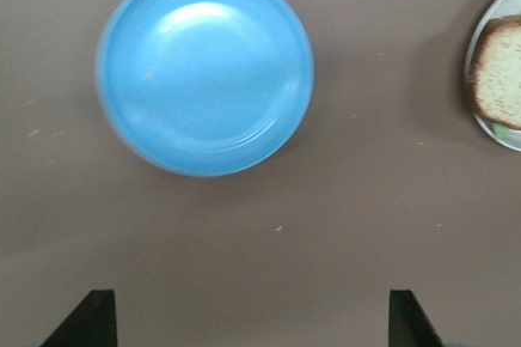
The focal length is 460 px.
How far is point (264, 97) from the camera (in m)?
0.471
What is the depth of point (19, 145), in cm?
45.2
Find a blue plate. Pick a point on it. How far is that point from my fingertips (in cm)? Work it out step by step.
Where the fingertips would meet: pixel (254, 298), depth ≈ 16.4 cm
Blue plate: pixel (206, 65), depth ≈ 45.4 cm
Forward = object depth − fingertip depth = 45.4 − 16.4 = 29.0 cm
Right of the fingertips ≈ -6.6 cm
Down from the fingertips ≈ -11.9 cm
Straight-line distance = √(forward² + right² + down²) = √(29.0² + (-6.6)² + (-11.9)²) = 32.0 cm
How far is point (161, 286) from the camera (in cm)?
51.4
